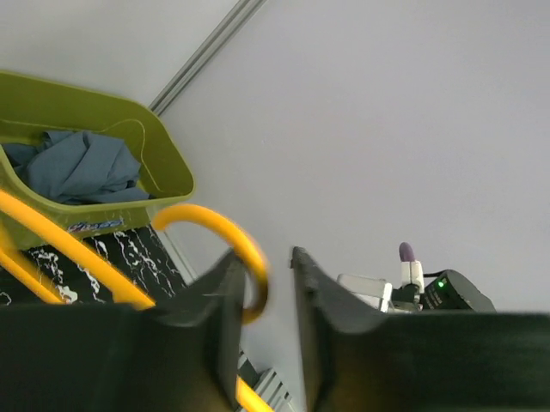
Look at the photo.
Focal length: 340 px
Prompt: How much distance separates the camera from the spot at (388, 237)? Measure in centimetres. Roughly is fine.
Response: 70 centimetres.

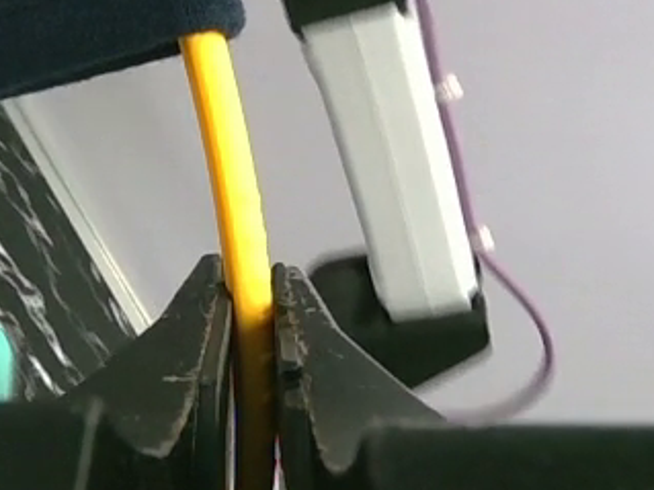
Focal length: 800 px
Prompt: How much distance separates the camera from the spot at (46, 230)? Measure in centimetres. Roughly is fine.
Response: 82 centimetres.

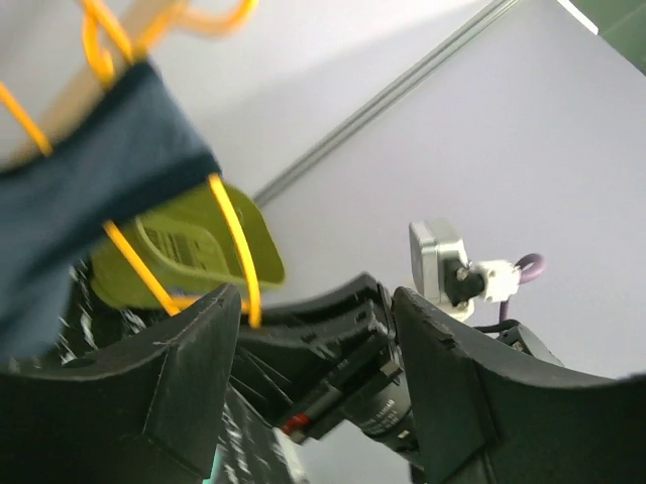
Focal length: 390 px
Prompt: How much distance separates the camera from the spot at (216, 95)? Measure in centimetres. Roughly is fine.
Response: 72 centimetres.

